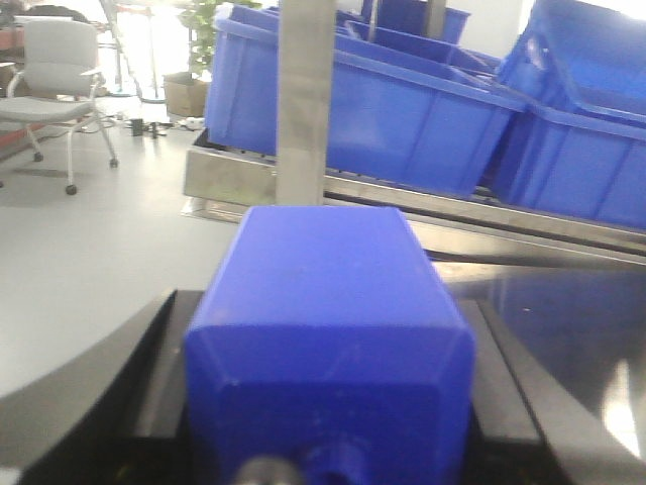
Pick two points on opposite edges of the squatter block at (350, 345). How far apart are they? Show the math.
Real size: about 4.3 cm
Edge pixels: (185, 345), (473, 345)
Apparent size = 473 - 185 = 288 px
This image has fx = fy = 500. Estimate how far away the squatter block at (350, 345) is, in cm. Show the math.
Depth = focal length * real size / apparent size = 500 * 4.3 / 288 = 7.5 cm
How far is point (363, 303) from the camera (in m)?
0.080
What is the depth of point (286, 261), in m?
0.097
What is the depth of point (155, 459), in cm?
7.7
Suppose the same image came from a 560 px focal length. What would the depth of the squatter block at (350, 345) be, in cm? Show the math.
Depth = focal length * real size / apparent size = 560 * 4.3 / 288 = 8.4 cm
